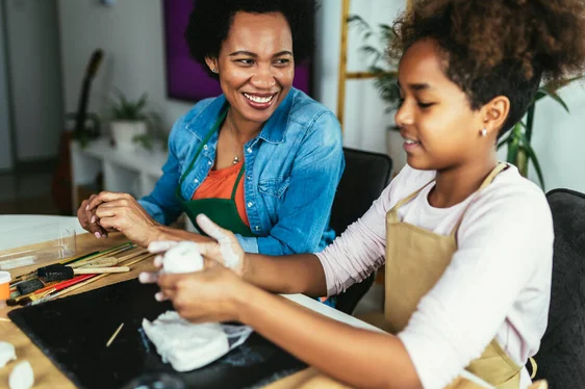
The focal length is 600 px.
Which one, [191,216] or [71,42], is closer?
[191,216]

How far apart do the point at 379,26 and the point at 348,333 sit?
172 cm

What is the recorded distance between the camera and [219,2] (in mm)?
1629

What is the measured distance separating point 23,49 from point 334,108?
162 inches

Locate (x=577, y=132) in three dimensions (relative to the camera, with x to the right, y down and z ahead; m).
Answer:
(0.97, -0.21, 2.06)

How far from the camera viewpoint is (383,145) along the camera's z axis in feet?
8.87

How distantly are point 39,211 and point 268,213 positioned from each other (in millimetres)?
3575

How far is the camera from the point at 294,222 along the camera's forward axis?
1.50m

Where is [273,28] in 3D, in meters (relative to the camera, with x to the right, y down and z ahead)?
(-0.05, -0.43, 1.55)

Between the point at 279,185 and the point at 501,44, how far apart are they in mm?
783

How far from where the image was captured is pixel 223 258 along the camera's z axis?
1096 mm

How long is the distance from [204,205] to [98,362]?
2.52 feet

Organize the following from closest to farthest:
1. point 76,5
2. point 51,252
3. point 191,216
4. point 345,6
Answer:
point 51,252 → point 191,216 → point 345,6 → point 76,5

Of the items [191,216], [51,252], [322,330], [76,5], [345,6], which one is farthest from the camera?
[76,5]

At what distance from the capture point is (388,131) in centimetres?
239

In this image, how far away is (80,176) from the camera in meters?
4.36

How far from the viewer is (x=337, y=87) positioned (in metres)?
2.74

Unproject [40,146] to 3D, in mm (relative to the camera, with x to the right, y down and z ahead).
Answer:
(-2519, -483, 5965)

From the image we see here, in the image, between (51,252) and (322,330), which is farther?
(51,252)

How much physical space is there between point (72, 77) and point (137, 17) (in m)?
1.54

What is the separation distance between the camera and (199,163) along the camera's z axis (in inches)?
68.5

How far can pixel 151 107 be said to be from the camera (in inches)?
164

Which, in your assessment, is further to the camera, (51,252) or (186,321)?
(51,252)
